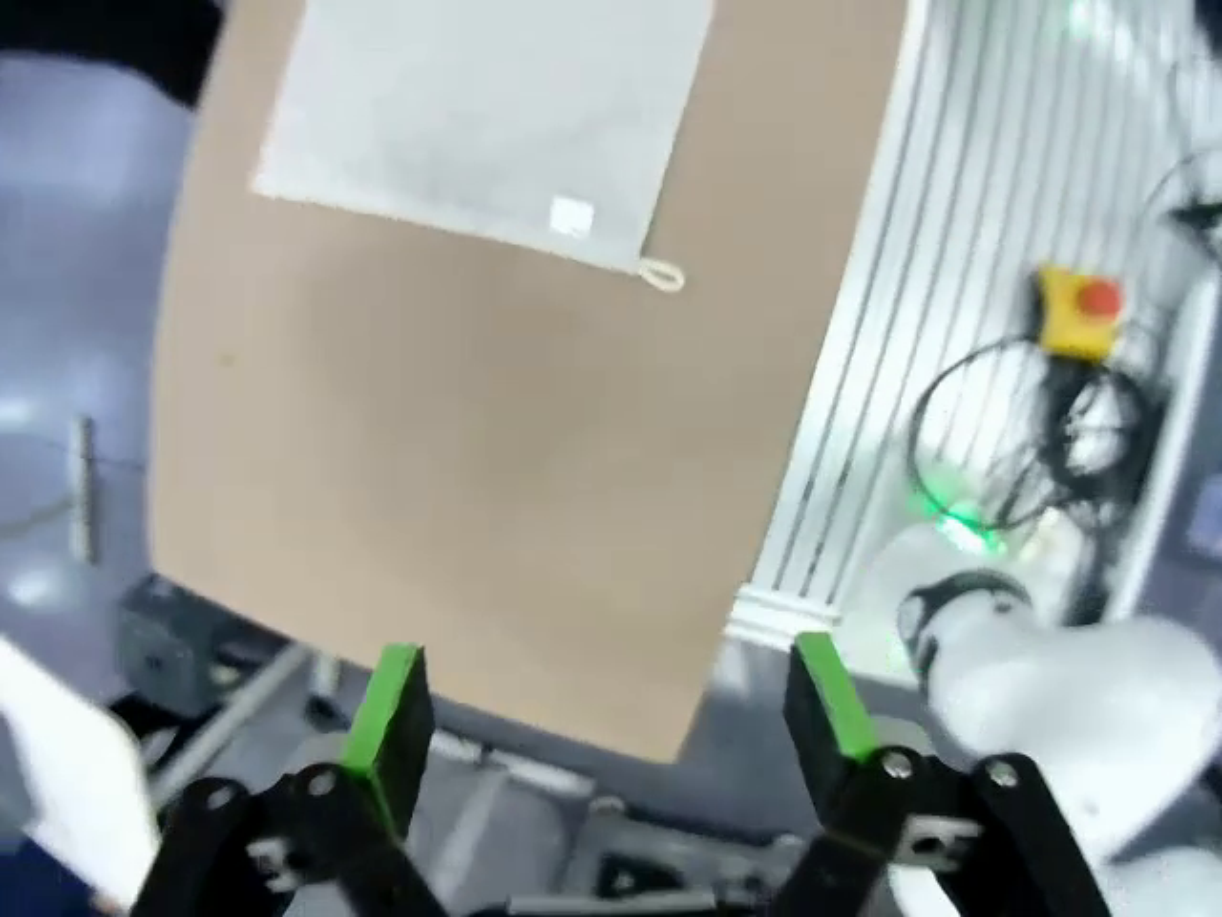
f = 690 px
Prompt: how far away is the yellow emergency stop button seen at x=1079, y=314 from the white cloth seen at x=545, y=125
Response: 49.3 cm

